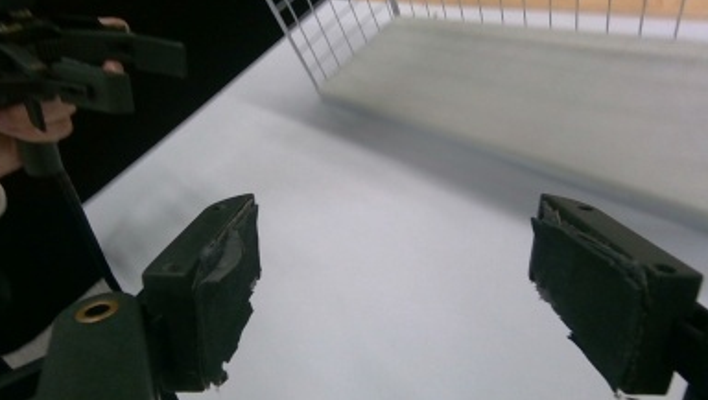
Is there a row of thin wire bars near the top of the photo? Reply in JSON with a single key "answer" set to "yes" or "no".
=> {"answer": "yes"}
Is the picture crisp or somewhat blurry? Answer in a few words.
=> Somewhat blurry
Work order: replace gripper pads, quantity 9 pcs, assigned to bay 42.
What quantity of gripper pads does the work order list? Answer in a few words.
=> 9 pcs
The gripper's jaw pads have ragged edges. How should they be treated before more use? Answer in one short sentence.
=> Check the worn pads and replace them if they no longer grip well.
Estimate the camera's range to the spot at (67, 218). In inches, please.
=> Roughly 44.8 in from the viewpoint.
